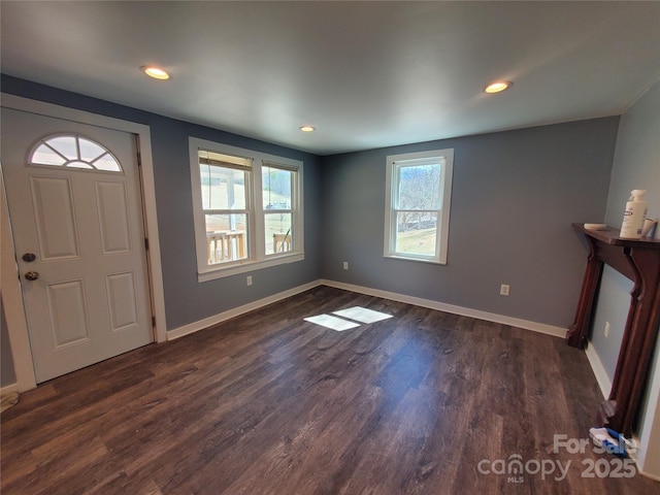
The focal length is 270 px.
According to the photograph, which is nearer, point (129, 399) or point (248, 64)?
point (248, 64)

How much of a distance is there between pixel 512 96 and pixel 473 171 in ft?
4.07

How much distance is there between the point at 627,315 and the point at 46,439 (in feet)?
12.5

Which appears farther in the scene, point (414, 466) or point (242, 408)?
point (242, 408)

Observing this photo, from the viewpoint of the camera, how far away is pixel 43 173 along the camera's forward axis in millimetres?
2033

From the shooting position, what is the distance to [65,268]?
219 centimetres

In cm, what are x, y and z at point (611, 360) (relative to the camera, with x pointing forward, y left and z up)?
(206, -215, -86)

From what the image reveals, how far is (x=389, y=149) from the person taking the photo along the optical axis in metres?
3.86

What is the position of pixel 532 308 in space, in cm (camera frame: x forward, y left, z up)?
(307, -231, -70)

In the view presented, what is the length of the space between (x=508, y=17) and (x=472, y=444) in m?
2.27

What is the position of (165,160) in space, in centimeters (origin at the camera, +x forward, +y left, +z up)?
(270, 165, 87)

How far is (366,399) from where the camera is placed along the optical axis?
2.01 metres

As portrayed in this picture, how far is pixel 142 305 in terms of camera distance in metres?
2.68

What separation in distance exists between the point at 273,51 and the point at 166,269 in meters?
2.31

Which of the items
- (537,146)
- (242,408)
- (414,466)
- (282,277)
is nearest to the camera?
(414,466)

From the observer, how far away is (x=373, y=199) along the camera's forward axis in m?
4.11

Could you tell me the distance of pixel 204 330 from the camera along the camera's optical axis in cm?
309

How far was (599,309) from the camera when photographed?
2480mm

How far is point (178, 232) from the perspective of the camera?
286 cm

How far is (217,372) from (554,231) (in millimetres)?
3638

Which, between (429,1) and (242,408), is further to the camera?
(242,408)

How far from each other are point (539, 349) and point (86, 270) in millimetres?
4273

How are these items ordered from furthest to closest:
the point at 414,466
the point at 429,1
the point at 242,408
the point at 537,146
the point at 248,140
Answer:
the point at 248,140, the point at 537,146, the point at 242,408, the point at 414,466, the point at 429,1
